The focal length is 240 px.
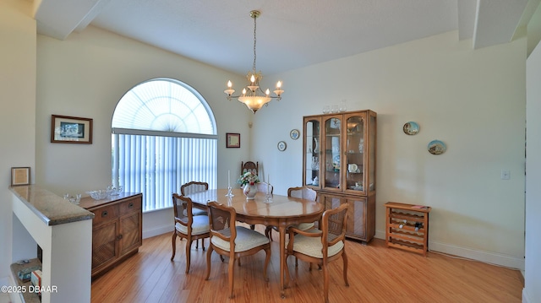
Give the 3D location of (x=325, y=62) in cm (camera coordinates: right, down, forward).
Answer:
(101, -161, 444)

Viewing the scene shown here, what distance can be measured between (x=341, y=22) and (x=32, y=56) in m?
3.43

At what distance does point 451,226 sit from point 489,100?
1704 millimetres

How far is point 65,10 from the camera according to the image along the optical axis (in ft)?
7.70

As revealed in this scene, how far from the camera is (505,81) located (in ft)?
9.83

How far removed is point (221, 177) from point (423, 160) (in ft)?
11.4

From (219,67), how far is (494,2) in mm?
3959

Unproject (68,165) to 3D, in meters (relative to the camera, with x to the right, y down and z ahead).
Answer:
(-2.49, 0.18, 3.02)

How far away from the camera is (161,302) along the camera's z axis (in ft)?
7.34

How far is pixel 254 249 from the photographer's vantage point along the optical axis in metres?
2.49

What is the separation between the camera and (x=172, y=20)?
303 centimetres

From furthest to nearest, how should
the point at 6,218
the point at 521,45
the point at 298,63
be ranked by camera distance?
the point at 298,63
the point at 521,45
the point at 6,218

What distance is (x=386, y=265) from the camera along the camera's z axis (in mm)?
2984

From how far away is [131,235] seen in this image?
3133mm

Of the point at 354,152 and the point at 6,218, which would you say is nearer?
the point at 6,218

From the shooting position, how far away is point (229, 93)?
2.86 m

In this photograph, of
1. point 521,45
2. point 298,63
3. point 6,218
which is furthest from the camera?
point 298,63

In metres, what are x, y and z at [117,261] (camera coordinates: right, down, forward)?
(-1.81, 1.30, 2.89)

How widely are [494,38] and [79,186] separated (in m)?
5.33

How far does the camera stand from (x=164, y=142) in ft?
13.5

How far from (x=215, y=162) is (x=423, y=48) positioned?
3.92m

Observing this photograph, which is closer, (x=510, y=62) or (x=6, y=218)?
(x=6, y=218)

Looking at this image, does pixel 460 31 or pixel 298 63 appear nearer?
pixel 460 31
